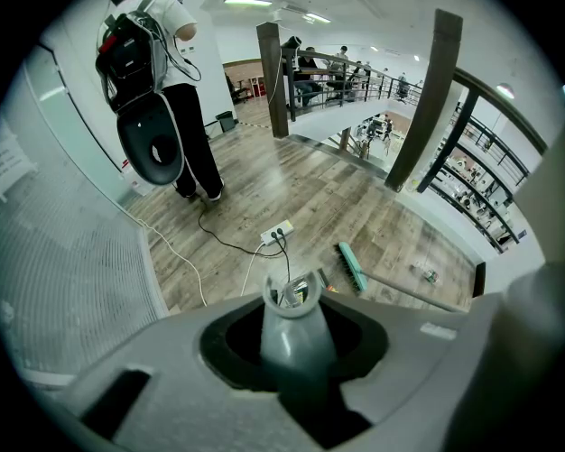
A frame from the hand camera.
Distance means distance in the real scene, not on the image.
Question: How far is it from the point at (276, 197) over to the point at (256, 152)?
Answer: 0.77 m

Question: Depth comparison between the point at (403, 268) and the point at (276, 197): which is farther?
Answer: the point at (276, 197)

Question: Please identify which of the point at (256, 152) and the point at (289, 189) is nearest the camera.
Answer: the point at (289, 189)

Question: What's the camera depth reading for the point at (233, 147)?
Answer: 1.61 m

